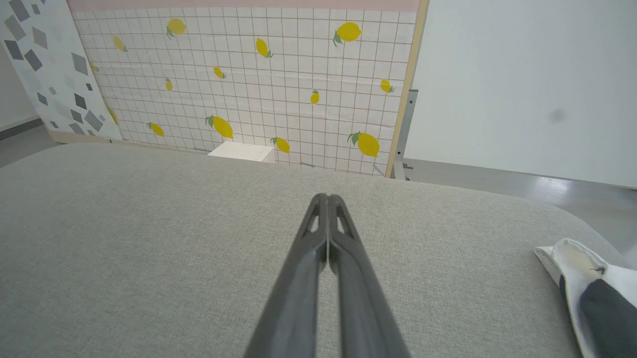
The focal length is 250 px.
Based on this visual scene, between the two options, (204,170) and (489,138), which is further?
(489,138)

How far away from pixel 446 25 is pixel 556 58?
15.26 inches

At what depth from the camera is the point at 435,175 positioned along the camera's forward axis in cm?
111.4

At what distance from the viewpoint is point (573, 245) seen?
244 millimetres

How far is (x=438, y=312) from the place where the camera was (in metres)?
0.22

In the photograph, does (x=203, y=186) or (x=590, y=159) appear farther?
(x=590, y=159)

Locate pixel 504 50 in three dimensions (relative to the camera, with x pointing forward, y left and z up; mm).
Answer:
(807, -632, 436)

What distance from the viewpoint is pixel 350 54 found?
0.77 meters

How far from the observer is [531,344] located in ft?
0.65

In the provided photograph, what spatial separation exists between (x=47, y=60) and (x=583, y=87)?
2171 mm

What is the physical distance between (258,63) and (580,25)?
1.05 meters

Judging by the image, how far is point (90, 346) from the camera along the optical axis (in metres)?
0.19

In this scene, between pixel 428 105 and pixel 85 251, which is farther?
pixel 428 105

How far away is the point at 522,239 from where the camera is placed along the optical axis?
30.9cm

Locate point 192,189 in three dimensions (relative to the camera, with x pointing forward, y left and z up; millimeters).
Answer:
(373, 193, -15)

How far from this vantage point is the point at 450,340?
20.2 cm

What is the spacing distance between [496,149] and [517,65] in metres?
0.32
